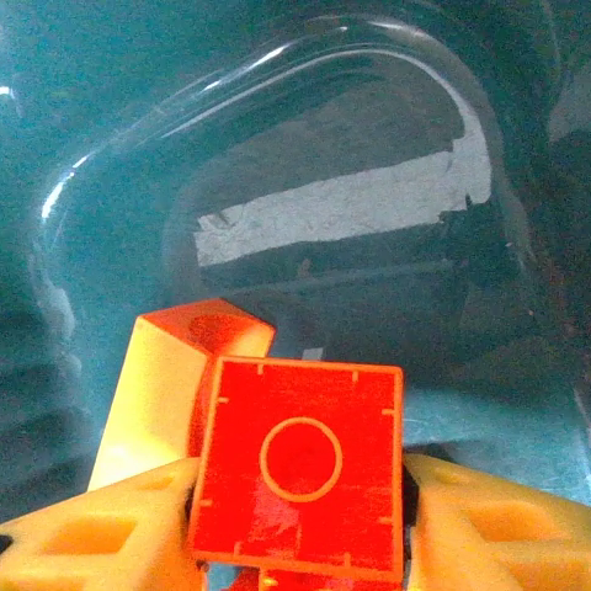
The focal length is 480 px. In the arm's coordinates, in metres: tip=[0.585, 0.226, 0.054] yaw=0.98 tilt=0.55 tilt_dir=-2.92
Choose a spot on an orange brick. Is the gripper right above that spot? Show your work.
Orange brick: pixel (299, 462)
Where the gripper would land: (302, 478)
Error right in the picture ≈ 0.006 m
Error up in the picture ≈ 0.010 m
Picture right, in the arm's axes = (cos(yaw), sin(yaw)) = (cos(0.98), sin(0.98)) = (0.557, 0.830)
Picture up, in the arm's axes = (-sin(yaw), cos(yaw)) = (-0.830, 0.557)
Move = error right × picture right + error up × picture up = 0.006 × (0.557, 0.830) + 0.010 × (-0.830, 0.557) = (-0.005, 0.011) m
Target = tip + move = (0.585, 0.226) + (-0.005, 0.011) = (0.580, 0.237) m
Distance to move = √((-0.005)² + 0.011²) = 0.012 m
Lined up (within 0.02 m)? 0.012 < 0.02, so yes
